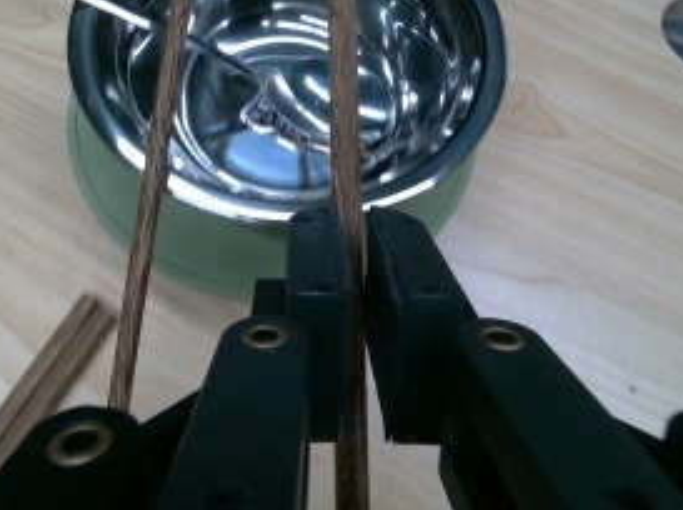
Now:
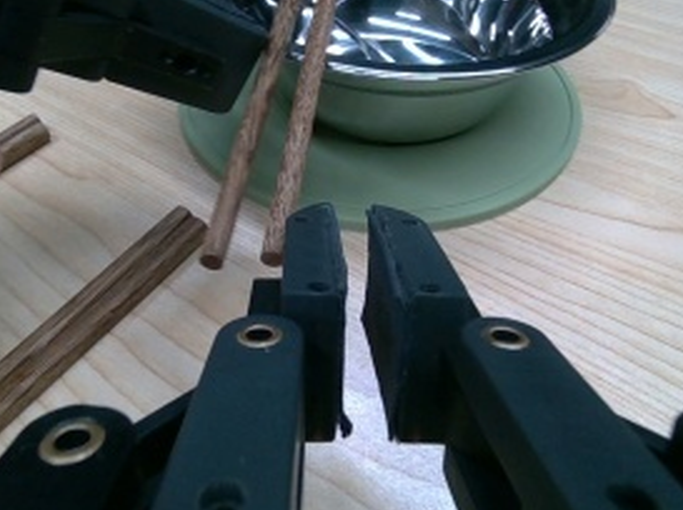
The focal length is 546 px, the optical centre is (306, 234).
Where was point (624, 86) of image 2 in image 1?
[524, 92]
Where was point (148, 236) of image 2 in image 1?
[59, 333]
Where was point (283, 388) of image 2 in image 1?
on the gripper
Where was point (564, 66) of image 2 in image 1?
hidden
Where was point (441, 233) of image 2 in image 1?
hidden
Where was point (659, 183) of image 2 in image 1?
[535, 225]
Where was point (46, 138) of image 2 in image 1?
out of view
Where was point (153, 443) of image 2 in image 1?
on the gripper
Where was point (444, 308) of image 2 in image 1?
on the gripper
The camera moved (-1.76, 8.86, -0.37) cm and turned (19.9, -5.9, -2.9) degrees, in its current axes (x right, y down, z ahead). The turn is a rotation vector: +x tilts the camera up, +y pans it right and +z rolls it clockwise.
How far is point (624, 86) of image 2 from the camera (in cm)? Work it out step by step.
Same point in image 1: (524, 92)
Lens distortion: small
Without the rotation = (524, 92) rotated by (-19.9, 5.9, 2.9) degrees = (588, 296)
Disparity in y = 296 - 86 = 210 px
Pixels from centre = 296 - 234 = 62 px
Depth = (focal length * move down - pixels from centre * move ahead) / disparity = (546 * 8.86 - 62 * (-0.37)) / 210 = (4837.56 - (-22.94)) / 210 = 4860.5 / 210 = 23.1 cm
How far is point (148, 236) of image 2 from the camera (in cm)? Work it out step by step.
Same point in image 1: (59, 333)
Lens distortion: small
Without the rotation = (59, 333) rotated by (-19.9, 5.9, 2.9) degrees = (87, 528)
Disparity in y = 528 - 236 = 292 px
Pixels from centre = 528 - 234 = 294 px
Depth = (focal length * move down - pixels from centre * move ahead) / disparity = (546 * 8.86 - 294 * (-0.37)) / 292 = (4837.56 - (-108.78)) / 292 = 4946.34 / 292 = 16.9 cm
